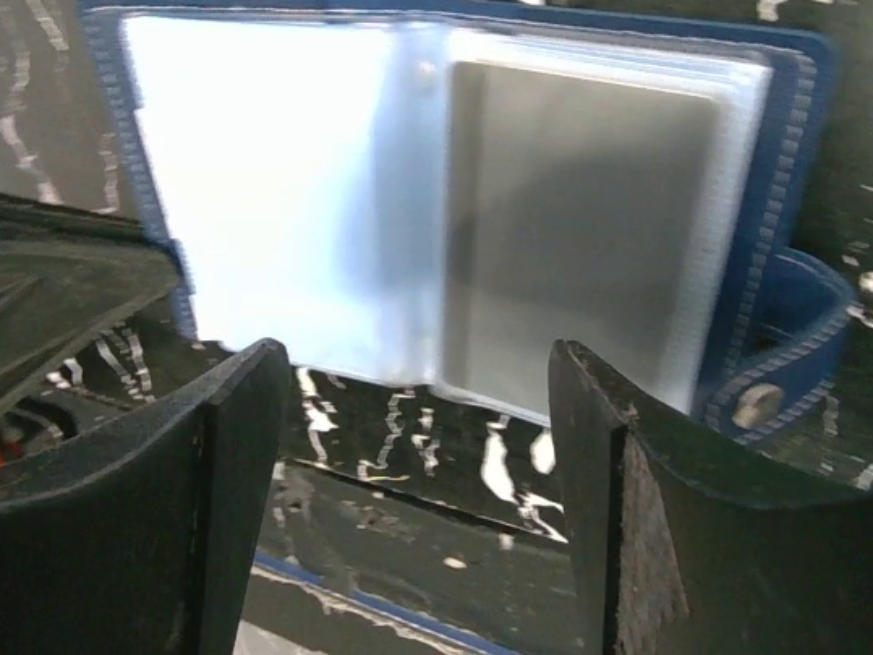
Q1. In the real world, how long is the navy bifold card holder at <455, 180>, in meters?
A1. It's 0.156 m long.

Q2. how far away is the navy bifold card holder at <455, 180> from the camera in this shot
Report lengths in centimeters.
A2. That's 15.3 cm.

